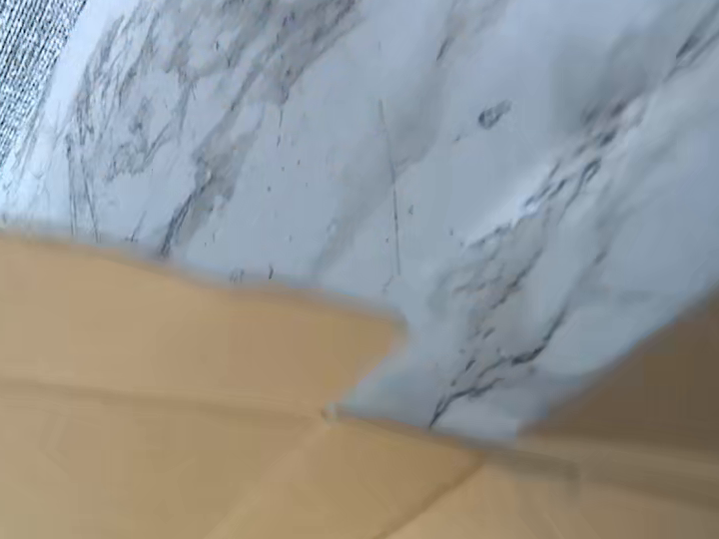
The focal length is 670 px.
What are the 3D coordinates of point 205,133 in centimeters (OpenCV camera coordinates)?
(-7.3, -5.9, 30.0)

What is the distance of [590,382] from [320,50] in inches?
5.68

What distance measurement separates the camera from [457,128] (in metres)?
0.190

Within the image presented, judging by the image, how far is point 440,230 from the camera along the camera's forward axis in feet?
0.624

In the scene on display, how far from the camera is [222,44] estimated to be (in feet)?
0.978

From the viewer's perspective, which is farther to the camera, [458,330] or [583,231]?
[458,330]

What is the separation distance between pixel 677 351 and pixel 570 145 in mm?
48

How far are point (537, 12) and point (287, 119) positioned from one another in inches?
4.12

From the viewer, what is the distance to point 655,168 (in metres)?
0.150

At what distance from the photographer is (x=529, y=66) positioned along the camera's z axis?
176 mm

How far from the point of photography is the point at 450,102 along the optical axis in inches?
7.59

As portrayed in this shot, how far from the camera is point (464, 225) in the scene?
18.4 cm

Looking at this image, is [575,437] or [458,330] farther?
[458,330]

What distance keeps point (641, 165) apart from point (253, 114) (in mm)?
161

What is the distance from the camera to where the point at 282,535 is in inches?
6.73

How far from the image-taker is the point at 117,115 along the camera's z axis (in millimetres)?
391

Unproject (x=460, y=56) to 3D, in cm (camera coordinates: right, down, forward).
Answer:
(2.6, -5.5, 19.3)

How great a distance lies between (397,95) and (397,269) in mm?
51

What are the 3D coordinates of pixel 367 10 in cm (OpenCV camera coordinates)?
(0.1, -8.0, 22.4)

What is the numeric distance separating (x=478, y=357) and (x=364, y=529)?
0.173ft
